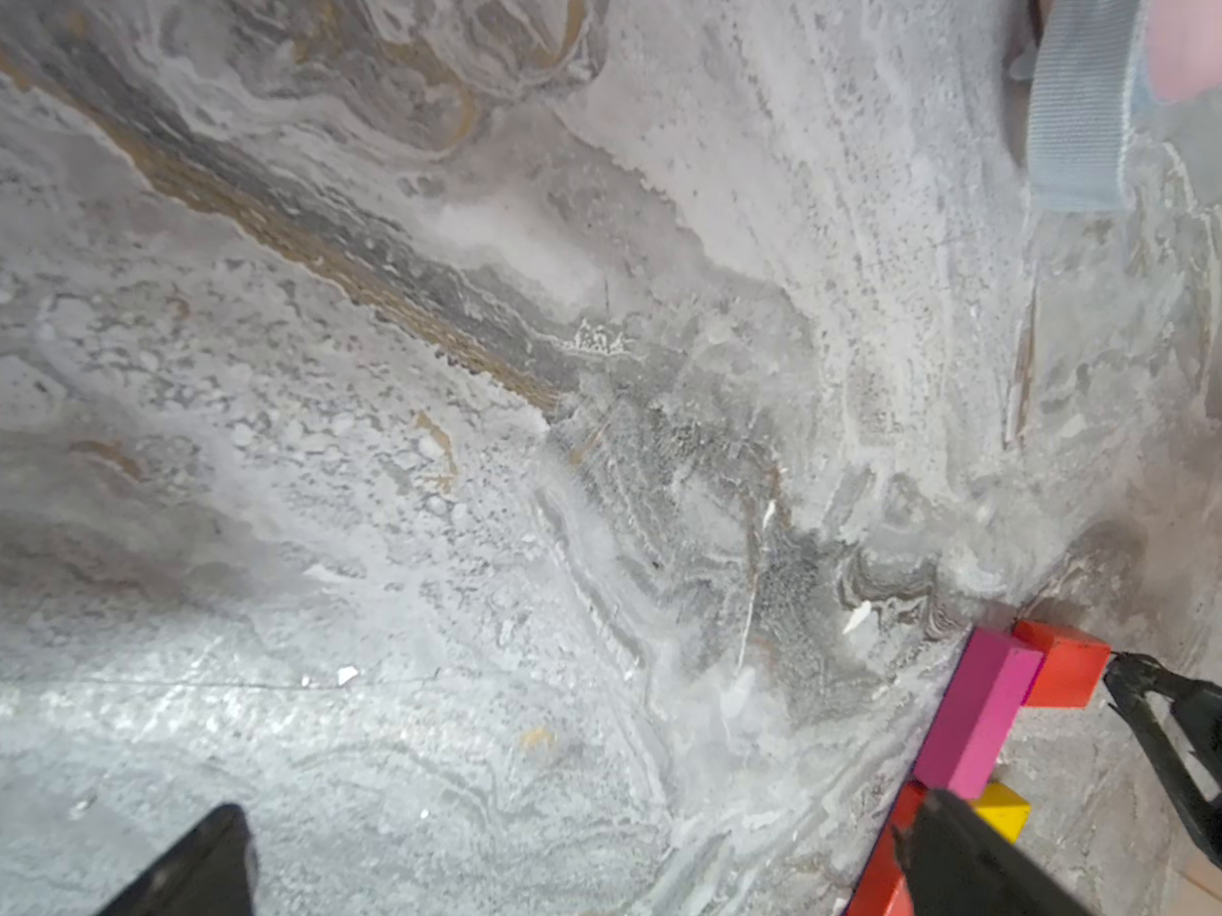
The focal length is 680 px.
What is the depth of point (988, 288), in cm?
20.2
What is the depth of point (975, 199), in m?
0.188
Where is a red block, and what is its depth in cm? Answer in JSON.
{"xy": [1075, 650], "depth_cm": 27.3}
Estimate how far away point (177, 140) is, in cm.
9.7
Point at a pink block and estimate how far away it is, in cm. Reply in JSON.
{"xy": [1000, 663], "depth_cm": 24.8}
